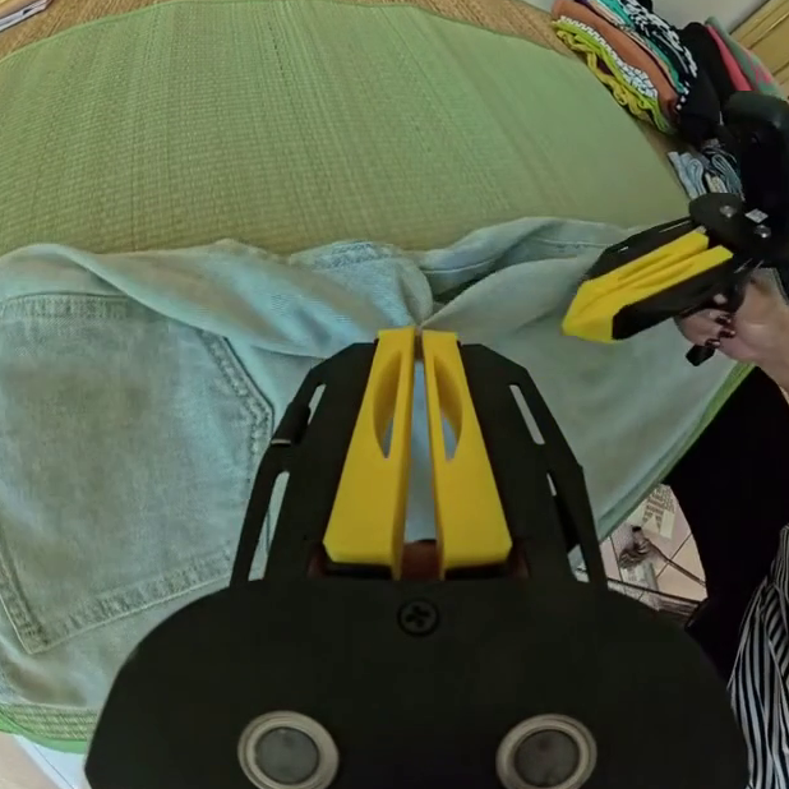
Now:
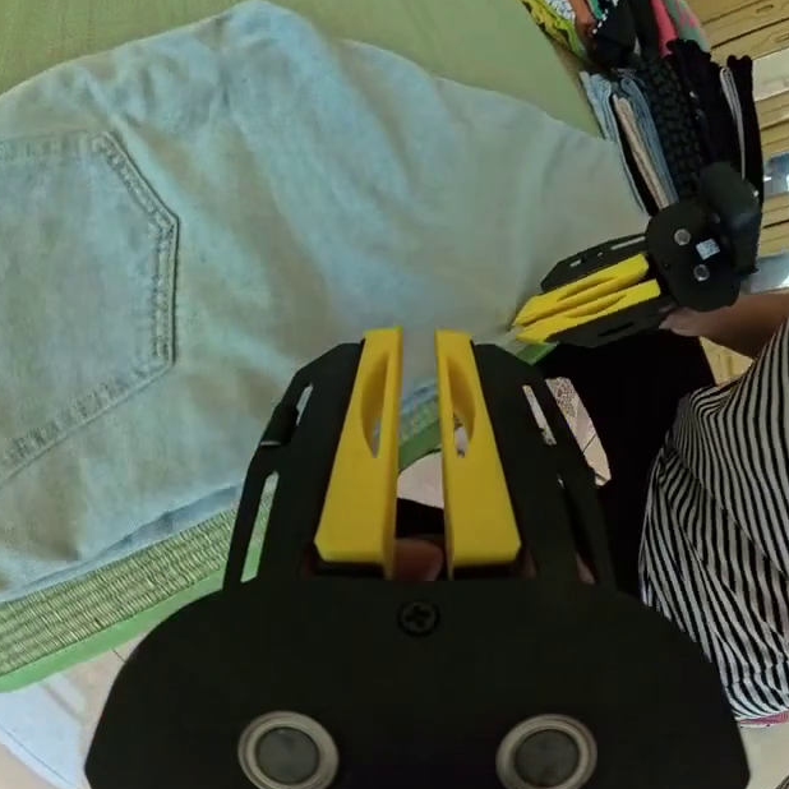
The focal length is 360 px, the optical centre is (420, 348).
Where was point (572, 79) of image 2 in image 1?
[662, 160]
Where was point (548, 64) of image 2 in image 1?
[640, 148]
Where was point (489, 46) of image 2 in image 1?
[582, 140]
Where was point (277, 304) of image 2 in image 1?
hidden
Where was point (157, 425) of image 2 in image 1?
hidden
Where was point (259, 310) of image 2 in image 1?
hidden
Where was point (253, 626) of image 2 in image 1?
on the gripper
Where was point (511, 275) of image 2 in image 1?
[622, 419]
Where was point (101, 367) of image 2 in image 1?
[197, 547]
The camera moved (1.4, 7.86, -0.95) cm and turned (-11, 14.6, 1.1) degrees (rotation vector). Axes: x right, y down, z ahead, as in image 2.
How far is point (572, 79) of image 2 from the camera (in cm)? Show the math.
In image 1: (662, 160)
Lens distortion: too large to triangulate
Depth by eye ≈ 66.3 cm
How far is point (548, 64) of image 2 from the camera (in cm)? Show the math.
In image 1: (640, 148)
Lens distortion: too large to triangulate
Depth by eye ≈ 59.7 cm
